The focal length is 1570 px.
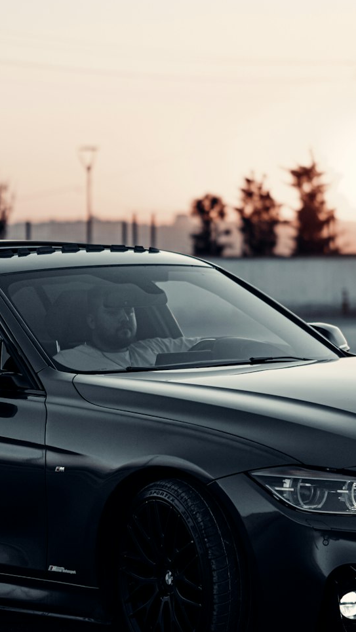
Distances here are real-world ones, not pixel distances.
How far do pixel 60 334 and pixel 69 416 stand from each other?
2.04 ft

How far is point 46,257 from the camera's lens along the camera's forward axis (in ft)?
22.2

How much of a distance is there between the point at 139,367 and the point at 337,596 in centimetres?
146

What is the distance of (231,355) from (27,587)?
1.33m

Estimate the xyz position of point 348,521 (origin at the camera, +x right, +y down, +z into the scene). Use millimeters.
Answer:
(559, 675, 5106)

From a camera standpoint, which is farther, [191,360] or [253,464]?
[191,360]

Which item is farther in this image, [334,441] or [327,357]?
[327,357]

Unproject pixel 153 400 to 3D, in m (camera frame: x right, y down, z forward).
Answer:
(-0.09, 0.30, 5.58)

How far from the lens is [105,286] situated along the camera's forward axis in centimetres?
665

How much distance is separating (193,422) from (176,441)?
0.09 metres

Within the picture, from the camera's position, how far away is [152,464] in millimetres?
5396

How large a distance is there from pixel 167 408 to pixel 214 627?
792 mm

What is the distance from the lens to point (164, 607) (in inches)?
212

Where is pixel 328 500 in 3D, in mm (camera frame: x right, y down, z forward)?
(495, 607, 5137)

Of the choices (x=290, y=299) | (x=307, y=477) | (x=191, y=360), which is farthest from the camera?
(x=290, y=299)

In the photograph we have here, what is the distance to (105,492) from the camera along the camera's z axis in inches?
217

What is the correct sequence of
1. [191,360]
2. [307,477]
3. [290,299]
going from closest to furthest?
1. [307,477]
2. [191,360]
3. [290,299]

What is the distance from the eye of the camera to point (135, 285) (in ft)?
22.1

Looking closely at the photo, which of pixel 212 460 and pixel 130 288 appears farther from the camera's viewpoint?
pixel 130 288

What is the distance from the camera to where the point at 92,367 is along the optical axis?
6.11 m

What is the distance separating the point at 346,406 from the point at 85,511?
1.00 m

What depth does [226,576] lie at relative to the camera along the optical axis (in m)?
5.19

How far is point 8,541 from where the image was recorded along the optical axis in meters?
5.89
